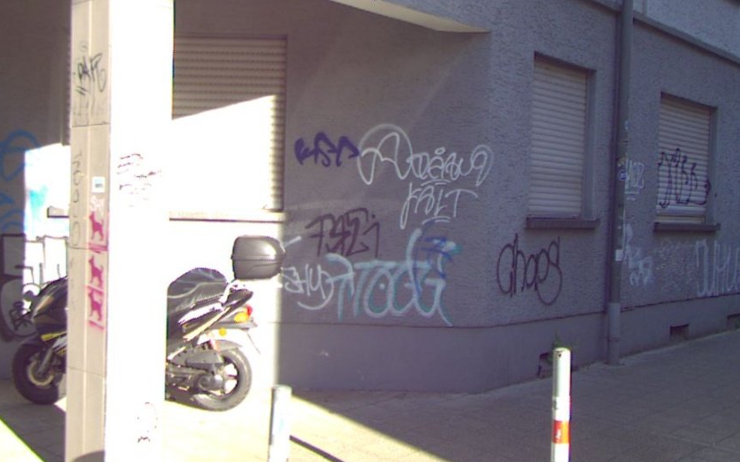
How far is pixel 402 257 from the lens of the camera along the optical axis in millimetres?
6898

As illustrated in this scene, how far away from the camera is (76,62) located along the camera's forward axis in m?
4.38

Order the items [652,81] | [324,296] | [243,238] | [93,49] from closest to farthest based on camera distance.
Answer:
1. [93,49]
2. [243,238]
3. [324,296]
4. [652,81]

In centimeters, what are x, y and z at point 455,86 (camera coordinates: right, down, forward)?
(66, -109, 688)

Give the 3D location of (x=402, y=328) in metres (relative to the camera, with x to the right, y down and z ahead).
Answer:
(0.25, 0.75, 6.93)

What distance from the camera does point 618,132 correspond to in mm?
8627

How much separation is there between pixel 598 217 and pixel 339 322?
284cm

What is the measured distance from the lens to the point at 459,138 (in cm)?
690

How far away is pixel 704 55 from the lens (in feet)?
34.0

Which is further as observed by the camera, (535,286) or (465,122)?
(535,286)

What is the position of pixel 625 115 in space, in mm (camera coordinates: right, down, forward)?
(2397, -1048, 8423)

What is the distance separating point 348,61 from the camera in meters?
6.79

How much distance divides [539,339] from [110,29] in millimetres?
4788

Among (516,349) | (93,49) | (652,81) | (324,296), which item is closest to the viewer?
(93,49)

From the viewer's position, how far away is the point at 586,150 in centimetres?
836

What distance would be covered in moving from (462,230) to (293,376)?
1.75 metres

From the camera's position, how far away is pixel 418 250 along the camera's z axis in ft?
22.6

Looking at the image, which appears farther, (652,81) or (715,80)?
(715,80)

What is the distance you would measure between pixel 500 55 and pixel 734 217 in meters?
5.73

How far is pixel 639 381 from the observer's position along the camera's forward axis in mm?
7651

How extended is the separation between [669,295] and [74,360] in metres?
7.30

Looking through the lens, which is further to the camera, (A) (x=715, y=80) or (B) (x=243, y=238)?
(A) (x=715, y=80)

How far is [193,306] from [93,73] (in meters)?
1.94
